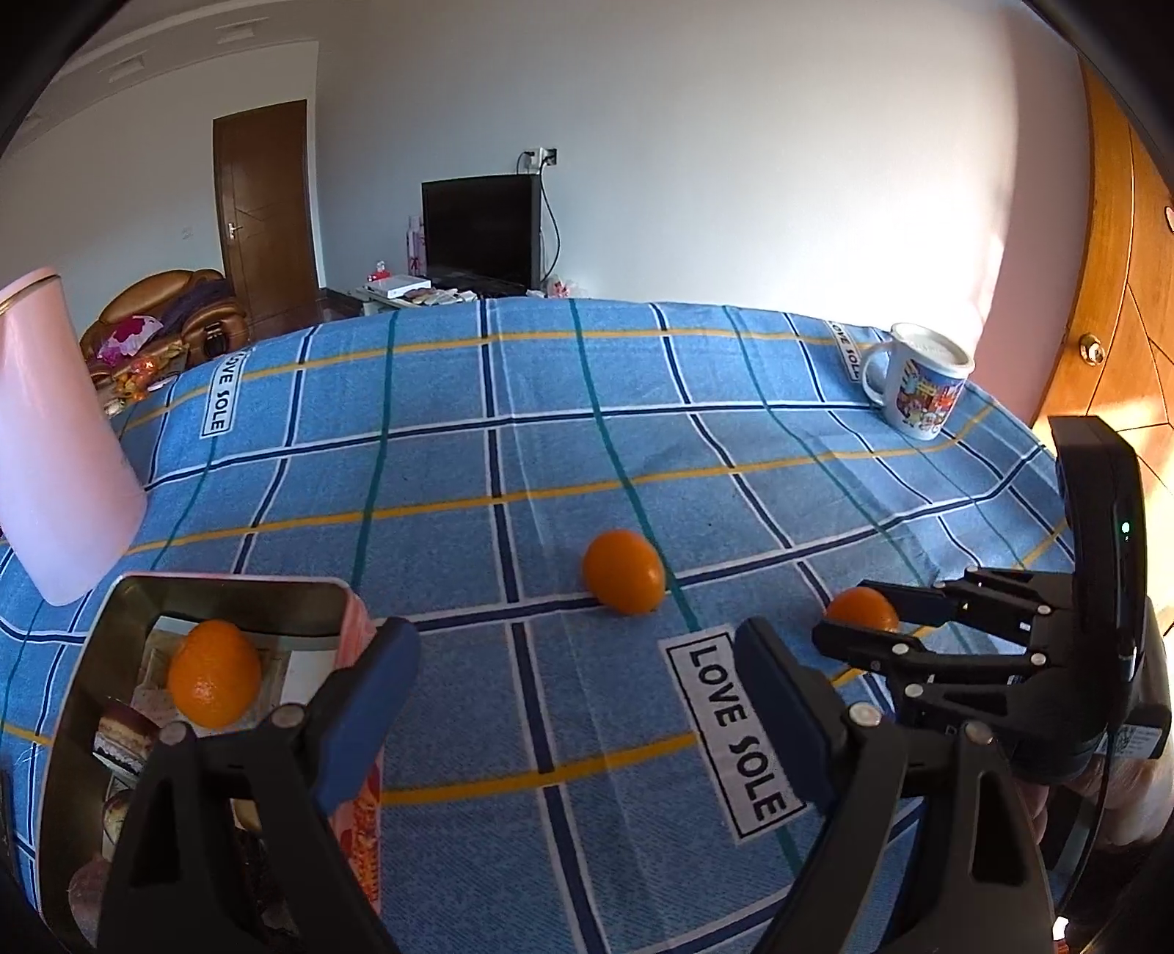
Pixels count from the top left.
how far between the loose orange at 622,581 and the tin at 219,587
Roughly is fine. 18cm
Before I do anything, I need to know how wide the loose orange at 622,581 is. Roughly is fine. 4cm
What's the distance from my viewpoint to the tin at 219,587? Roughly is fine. 15cm
